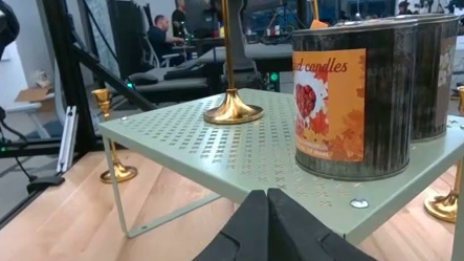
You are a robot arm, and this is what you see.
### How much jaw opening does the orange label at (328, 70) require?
About 0.041 meters.

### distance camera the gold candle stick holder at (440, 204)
About 0.438 meters.

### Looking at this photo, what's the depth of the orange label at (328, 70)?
About 0.191 meters.

